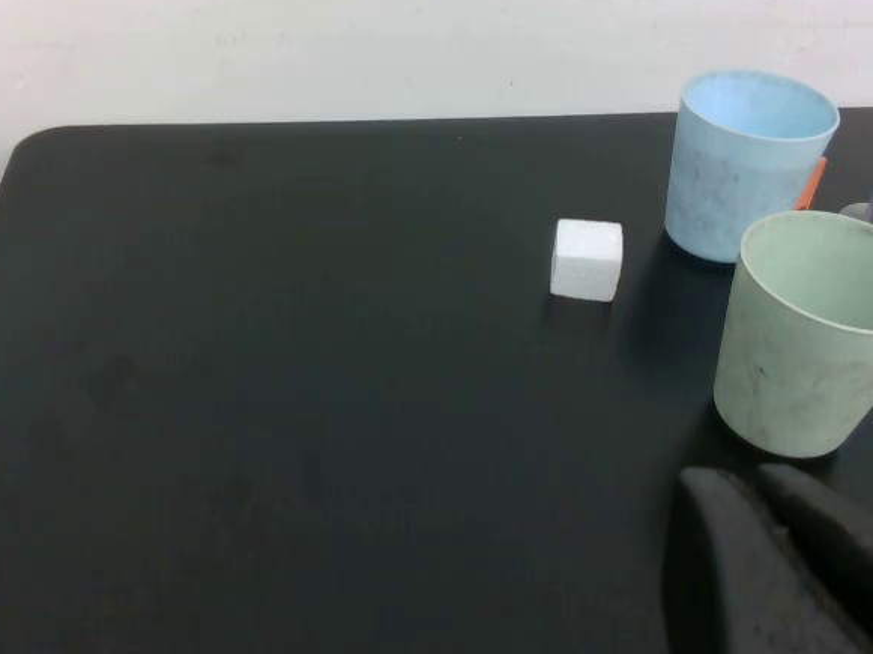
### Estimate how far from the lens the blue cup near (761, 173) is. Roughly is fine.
47 cm

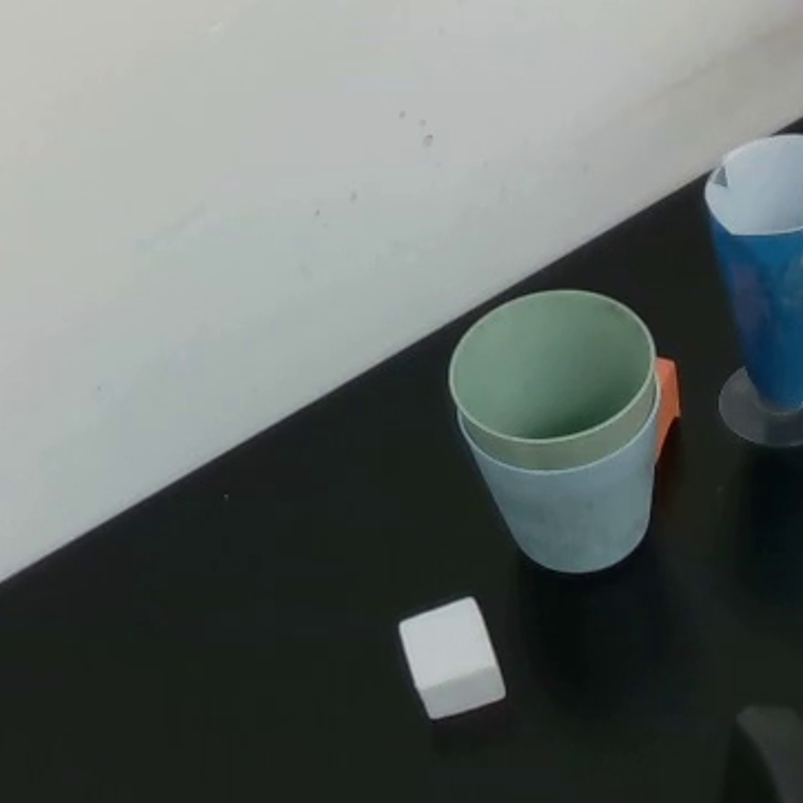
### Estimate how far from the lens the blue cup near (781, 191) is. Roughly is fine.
55 cm

